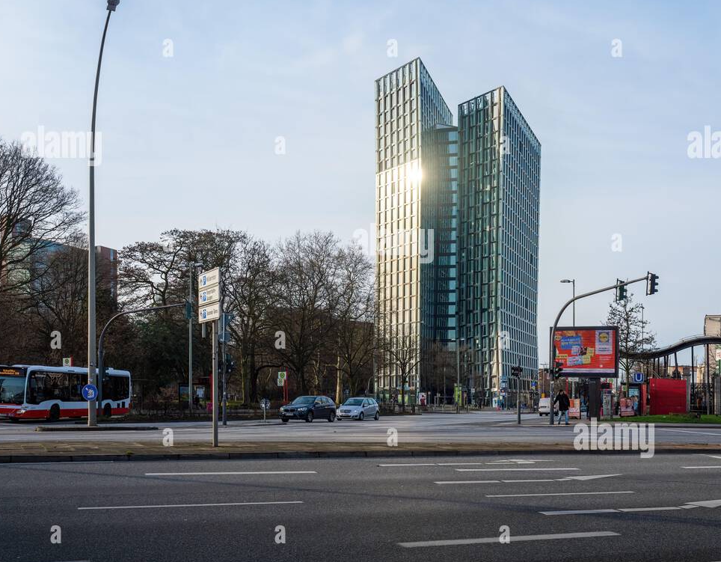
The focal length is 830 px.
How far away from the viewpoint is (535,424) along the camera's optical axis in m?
44.0

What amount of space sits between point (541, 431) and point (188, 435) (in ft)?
50.9

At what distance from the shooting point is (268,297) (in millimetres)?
56111

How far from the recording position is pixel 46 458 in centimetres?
1530

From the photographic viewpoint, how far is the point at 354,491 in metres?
11.8

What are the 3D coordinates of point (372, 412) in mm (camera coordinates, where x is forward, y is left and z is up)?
(51505, -780, -8213)

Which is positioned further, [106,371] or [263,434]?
[106,371]

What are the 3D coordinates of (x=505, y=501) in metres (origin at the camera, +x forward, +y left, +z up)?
(11.13, -1.97, -2.98)

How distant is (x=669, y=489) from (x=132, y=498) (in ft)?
26.7

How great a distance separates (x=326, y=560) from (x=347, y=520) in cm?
216

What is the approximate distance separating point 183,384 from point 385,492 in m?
52.3

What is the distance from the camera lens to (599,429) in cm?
3486

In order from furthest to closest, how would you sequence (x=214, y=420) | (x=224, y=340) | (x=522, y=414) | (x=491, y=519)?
(x=522, y=414)
(x=224, y=340)
(x=214, y=420)
(x=491, y=519)

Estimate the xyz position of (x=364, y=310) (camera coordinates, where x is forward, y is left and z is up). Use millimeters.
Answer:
(60887, -315, -2154)

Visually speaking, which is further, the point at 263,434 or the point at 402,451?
the point at 263,434

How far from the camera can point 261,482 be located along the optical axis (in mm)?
12643

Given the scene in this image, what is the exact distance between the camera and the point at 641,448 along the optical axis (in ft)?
70.8

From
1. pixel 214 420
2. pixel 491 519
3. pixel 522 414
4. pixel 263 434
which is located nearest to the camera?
pixel 491 519

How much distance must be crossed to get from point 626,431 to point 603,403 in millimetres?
23626

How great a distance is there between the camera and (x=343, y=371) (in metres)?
64.3

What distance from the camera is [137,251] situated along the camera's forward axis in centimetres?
5826

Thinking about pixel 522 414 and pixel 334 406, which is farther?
pixel 522 414

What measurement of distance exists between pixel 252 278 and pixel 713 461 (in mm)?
40762
